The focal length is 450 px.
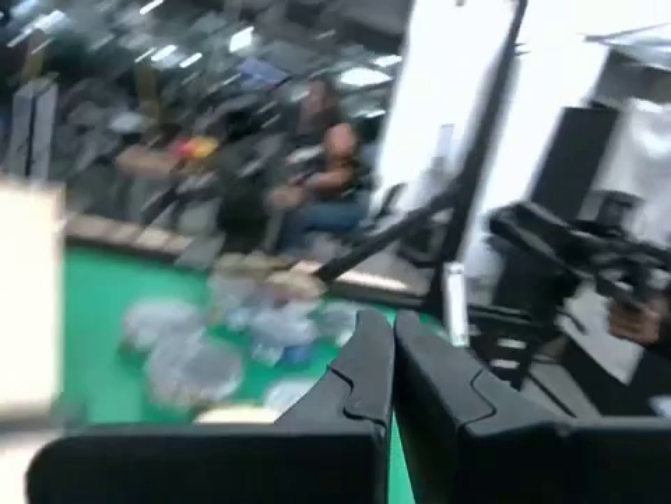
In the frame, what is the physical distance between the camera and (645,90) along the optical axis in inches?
87.84

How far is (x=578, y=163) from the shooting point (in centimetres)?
174.6

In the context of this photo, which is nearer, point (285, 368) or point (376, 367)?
point (376, 367)

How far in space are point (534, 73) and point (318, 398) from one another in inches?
104.54

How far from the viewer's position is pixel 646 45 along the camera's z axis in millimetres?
2210

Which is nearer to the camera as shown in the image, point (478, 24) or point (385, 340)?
point (385, 340)

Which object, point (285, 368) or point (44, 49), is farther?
point (44, 49)

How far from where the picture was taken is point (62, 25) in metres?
2.467

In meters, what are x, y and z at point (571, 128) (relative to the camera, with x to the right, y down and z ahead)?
(0.966, -0.507, 1.828)

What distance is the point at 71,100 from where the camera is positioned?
2.515 metres

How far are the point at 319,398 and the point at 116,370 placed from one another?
0.401 meters

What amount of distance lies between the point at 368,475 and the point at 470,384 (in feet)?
0.120

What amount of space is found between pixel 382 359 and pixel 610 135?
189.1 cm

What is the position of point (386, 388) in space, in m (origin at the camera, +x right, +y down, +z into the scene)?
(0.008, 0.021, 0.068)

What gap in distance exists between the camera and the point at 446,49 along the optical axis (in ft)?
8.204

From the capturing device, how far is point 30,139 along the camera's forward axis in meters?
2.493

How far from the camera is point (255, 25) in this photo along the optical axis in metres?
2.644
